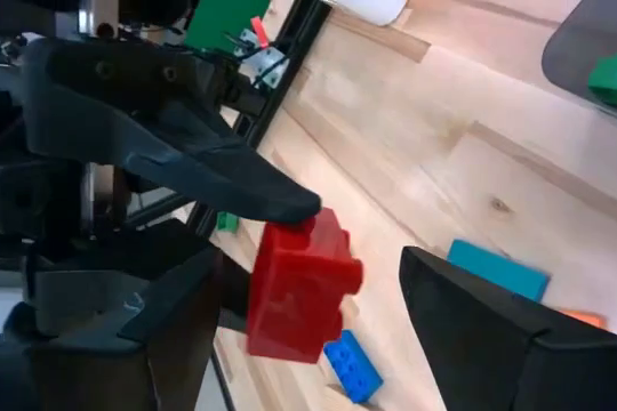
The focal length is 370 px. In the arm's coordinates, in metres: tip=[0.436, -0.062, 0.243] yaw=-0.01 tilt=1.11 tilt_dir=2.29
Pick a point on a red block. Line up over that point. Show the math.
Red block: pixel (298, 287)
Where the gripper would land: (595, 311)
Gap right in the picture ≈ 0.015 m, ignoring height (the point only appears left of the landing spot because of the viewpoint)
Gap up in the picture ≈ -0.010 m, ignoring height (the point only appears above the landing spot because of the viewpoint)
Picture right, in the arm's axes = (cos(yaw), sin(yaw)) = (cos(-0.01), sin(-0.01)) = (1.000, -0.010)
Picture up, in the arm's axes = (-sin(yaw), cos(yaw)) = (0.010, 1.000)
Move = gap right × picture right + gap up × picture up = 0.015 × (1.000, -0.010) + (-0.010) × (0.010, 1.000) = (0.015, -0.010) m
New position = tip + move = (0.436, -0.062) + (0.015, -0.010) = (0.451, -0.072) m
Length of the move = √(0.015² + (-0.010)²) = 0.018 m
Lined up before the move (within 0.02 m)? 0.018 < 0.02, so yes
